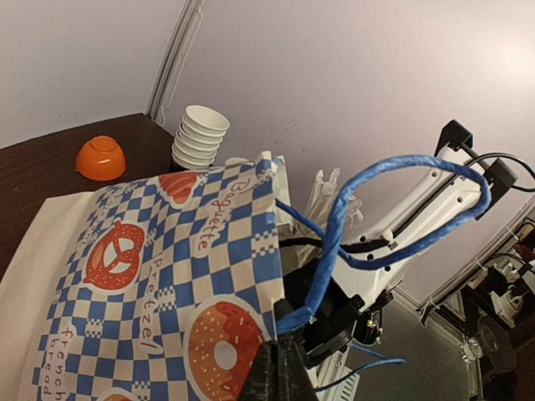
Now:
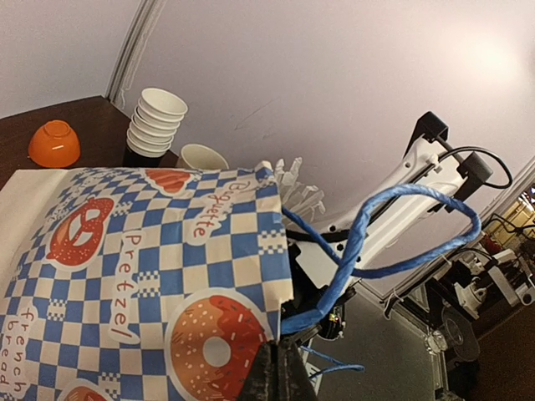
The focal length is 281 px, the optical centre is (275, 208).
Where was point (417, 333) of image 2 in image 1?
[453, 341]
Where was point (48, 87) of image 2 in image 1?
[92, 105]
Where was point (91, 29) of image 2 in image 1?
[131, 50]
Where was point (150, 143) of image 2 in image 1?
[194, 157]
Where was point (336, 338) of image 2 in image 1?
[373, 344]
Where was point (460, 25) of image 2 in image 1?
[483, 32]
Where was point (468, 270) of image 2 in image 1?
[504, 278]
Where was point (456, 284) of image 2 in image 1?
[492, 292]
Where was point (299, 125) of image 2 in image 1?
[336, 138]
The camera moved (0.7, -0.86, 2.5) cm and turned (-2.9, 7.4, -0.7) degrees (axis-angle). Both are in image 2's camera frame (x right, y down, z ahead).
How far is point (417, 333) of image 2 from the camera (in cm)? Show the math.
Match in image 1: (453, 341)
Lens distortion: too large to triangulate
Depth ≈ 69.5 cm
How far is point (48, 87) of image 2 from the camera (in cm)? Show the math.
Match in image 1: (92, 105)
Lens distortion: too large to triangulate
Depth ≈ 48.5 cm
